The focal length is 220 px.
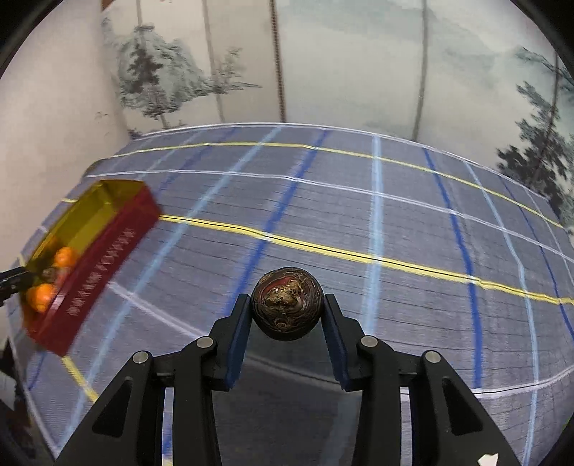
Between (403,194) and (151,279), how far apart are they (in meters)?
0.304

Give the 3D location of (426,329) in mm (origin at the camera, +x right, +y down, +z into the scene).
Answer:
(109, 66, 135)

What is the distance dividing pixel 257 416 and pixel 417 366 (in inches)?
4.04

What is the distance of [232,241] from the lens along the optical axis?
21.1 cm

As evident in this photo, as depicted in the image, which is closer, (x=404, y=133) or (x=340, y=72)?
(x=340, y=72)

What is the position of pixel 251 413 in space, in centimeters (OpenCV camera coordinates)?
(-2.1, 10.8, 10.9)

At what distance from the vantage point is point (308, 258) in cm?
19.1

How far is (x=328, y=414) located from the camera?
0.106m

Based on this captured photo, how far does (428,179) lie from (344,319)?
0.960 ft

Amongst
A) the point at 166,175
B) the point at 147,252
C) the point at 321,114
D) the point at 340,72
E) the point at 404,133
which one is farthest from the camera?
the point at 321,114

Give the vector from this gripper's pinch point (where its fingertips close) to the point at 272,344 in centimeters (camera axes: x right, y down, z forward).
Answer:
(-1.0, 3.4, 1.3)

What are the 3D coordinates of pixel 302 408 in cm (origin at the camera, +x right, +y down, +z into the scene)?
(1.1, 10.4, 11.0)

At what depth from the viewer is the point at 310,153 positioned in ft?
1.077

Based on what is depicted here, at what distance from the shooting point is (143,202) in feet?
0.716

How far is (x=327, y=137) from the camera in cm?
37.9

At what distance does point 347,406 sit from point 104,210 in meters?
0.420

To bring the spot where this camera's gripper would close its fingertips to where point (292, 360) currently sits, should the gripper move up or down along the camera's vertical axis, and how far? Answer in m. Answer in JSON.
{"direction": "down", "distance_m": 0.042}

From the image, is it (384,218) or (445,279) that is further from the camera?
(384,218)

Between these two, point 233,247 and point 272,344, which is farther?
point 233,247

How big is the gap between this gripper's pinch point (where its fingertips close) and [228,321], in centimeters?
4.6

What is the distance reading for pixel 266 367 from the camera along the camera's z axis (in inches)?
5.16

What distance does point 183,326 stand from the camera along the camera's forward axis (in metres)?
0.153

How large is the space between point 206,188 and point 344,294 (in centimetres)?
22.7

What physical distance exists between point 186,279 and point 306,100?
0.747 metres

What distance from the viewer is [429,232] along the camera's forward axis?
0.200m

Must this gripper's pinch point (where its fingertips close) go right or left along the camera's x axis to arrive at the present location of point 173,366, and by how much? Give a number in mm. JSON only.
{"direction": "left", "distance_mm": 43}

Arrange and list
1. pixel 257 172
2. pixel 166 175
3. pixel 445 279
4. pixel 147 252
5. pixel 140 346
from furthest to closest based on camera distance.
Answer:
1. pixel 166 175
2. pixel 257 172
3. pixel 147 252
4. pixel 445 279
5. pixel 140 346
